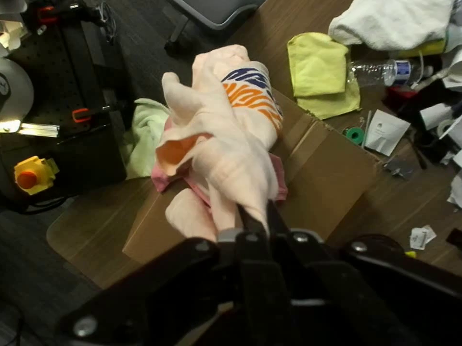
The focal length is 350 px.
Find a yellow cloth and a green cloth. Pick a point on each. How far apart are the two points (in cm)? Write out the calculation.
Yellow cloth: pixel (327, 95), depth ~ 92.7 cm
Green cloth: pixel (140, 138), depth ~ 94.6 cm
Difference across the image ~ 50.4 cm
Depth difference = 94.6 - 92.7 = 1.9 cm
Total distance = sqrt(difference across the image**2 + depth difference**2) = sqrt(50.4**2 + 1.9**2) = 50.4 cm
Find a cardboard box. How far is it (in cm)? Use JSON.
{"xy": [331, 168], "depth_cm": 71.4}
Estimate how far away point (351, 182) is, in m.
0.723
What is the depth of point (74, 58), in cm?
80.5
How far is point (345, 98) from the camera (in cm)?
93.0
